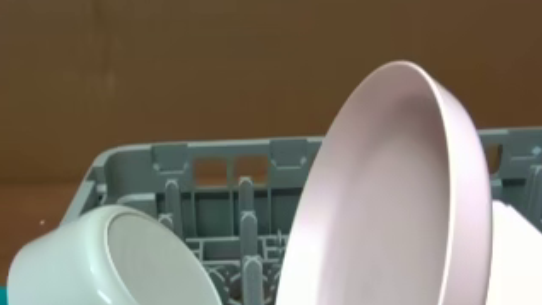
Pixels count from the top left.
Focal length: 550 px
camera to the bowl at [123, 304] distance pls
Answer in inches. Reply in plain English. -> The bowl at [123, 304] has a depth from the camera of 8.7 in.
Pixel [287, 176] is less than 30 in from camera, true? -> Yes
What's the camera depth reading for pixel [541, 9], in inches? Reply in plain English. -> The distance between the lens and pixel [541, 9] is 22.6 in.
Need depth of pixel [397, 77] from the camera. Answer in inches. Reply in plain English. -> Pixel [397, 77] is at a depth of 9.4 in.
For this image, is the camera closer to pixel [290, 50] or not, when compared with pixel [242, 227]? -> No
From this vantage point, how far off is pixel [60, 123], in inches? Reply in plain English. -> Relative to the camera, pixel [60, 123] sits at a depth of 23.5 in.
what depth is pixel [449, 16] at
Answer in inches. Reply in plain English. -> In this image, the depth of pixel [449, 16] is roughly 22.5 in.
